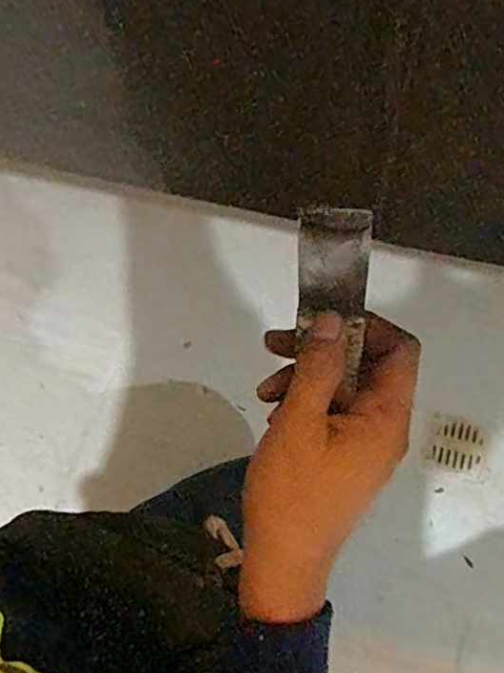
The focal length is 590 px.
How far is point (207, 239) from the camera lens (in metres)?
0.993

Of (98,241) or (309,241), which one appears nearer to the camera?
(309,241)

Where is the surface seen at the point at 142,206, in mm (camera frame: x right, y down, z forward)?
(-175, -210, 1025)

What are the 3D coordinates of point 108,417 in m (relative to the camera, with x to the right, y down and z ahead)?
(-0.213, 0.124, 0.905)

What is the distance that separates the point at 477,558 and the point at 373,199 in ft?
1.733

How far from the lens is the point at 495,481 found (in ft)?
2.570

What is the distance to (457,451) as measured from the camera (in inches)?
31.99

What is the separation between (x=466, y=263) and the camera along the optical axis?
90.7cm

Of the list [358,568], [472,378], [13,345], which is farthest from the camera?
[13,345]

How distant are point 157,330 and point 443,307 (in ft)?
1.456

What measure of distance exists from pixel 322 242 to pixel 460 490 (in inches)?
24.11

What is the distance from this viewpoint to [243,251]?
97.2 centimetres

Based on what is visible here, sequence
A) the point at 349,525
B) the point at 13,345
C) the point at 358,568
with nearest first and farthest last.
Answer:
1. the point at 349,525
2. the point at 358,568
3. the point at 13,345

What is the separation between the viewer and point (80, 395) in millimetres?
924

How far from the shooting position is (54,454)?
88.8cm

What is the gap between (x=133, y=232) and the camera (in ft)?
3.318

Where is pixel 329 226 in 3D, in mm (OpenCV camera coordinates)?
(38, -52, 288)

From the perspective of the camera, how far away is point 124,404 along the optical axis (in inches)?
35.88

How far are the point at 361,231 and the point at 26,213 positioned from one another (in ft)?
2.829

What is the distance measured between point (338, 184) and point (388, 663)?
0.659 m

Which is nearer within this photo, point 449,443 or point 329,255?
point 329,255

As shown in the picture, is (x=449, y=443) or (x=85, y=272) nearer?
(x=449, y=443)

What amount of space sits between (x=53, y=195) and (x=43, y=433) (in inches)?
15.39
